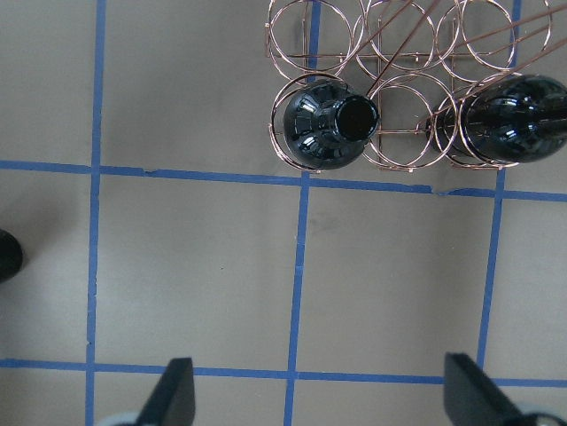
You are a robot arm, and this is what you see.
What depth does the camera see the basket @ (398, 54) at? A rough figure will do.
Answer: Roughly 0.47 meters.
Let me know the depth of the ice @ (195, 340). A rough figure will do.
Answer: I can't spot any ice.
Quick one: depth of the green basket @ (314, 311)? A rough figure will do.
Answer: This image doesn't seem to have a green basket in it.
